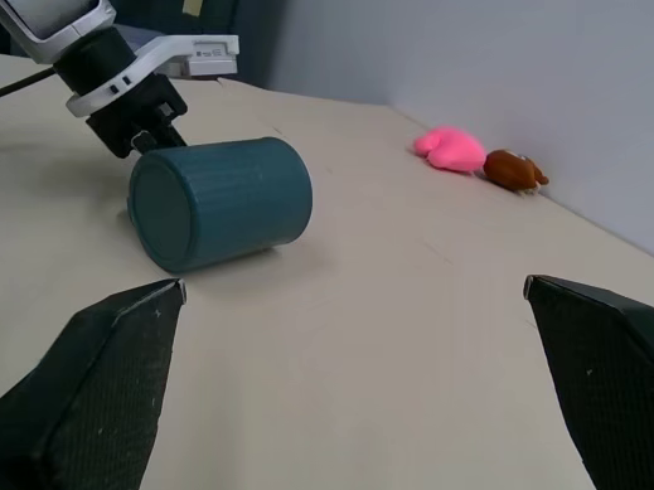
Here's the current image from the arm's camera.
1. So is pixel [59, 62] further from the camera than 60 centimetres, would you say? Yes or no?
no
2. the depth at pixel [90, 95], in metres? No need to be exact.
0.30 metres
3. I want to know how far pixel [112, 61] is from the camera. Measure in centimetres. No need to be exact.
30 centimetres
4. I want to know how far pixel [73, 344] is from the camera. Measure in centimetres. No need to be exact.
7 centimetres
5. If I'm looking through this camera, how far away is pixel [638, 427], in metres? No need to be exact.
0.07 metres
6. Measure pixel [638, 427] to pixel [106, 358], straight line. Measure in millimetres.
73 millimetres
